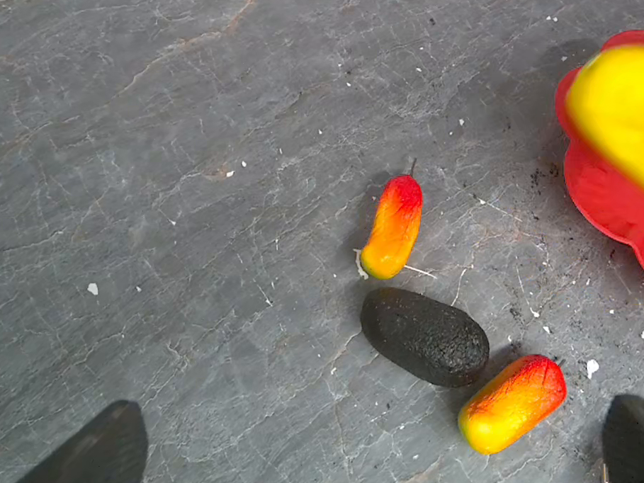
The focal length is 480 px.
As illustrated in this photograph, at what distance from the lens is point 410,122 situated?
1.426 ft

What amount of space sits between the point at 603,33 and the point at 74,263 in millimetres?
549

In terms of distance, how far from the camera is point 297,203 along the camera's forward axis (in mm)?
414

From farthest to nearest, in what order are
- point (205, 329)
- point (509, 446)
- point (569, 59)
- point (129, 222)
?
point (569, 59)
point (129, 222)
point (205, 329)
point (509, 446)

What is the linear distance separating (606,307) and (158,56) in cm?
46.5

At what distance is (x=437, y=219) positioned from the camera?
0.399 m

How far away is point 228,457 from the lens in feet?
1.165

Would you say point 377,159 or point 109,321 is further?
point 377,159

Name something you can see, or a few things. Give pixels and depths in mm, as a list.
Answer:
- floor [137,124]: 455 mm

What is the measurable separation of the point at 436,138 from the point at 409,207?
0.098m

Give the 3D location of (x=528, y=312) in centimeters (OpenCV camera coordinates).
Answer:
(16.3, 5.0, 36.7)

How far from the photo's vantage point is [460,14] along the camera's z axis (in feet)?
1.573

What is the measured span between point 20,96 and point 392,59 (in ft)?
1.186

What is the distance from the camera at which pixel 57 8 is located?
1.689ft

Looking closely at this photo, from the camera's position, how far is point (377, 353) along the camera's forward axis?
1.206 feet

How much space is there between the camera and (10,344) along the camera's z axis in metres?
0.394

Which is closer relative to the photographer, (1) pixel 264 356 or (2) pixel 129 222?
(1) pixel 264 356

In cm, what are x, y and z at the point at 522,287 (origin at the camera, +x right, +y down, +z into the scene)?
(16.1, 3.3, 37.3)
